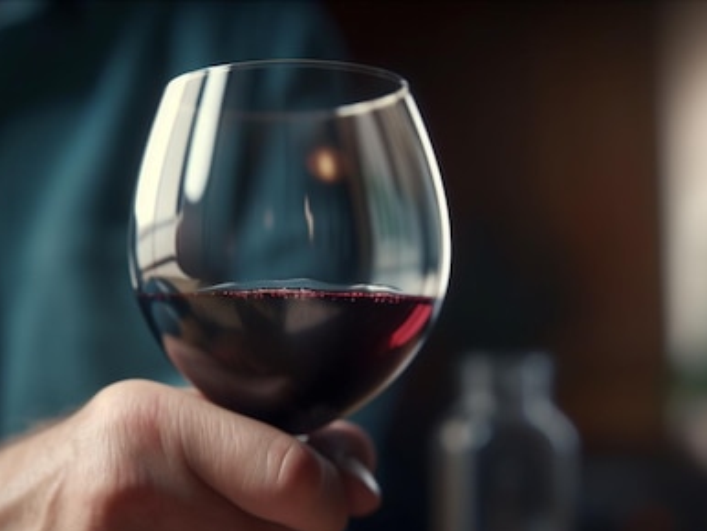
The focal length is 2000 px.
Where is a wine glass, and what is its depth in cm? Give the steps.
Position in the image: (288, 237)
Endpoints: (284, 61), (295, 431)
Span in pixels = sqrt((295 - 284)**2 + (431 - 61)**2) = 370 px
Actual span ~ 11.7 cm
Depth = focal length * actual span / span in pixels = 2000 * 11.7 / 370 = 63.2 cm
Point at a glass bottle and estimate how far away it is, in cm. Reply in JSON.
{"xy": [506, 475], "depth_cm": 101.0}
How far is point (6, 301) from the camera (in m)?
1.260
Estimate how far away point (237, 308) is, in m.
0.615
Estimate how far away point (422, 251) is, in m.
0.636
